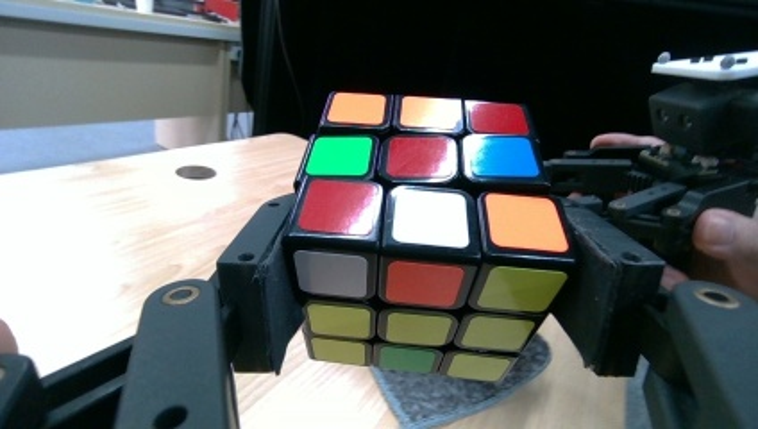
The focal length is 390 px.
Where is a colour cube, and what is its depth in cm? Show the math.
Location: (428, 238)
Edges: (287, 223), (570, 248)
Size in pixels = sqrt((570 - 287)**2 + (248 - 223)**2) = 284 px
True size ~ 5.9 cm
Depth = focal length * true size / size in pixels = 390 * 5.9 / 284 = 8.1 cm
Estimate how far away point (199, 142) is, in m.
1.890
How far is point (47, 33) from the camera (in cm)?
120.7
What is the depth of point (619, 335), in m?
0.074
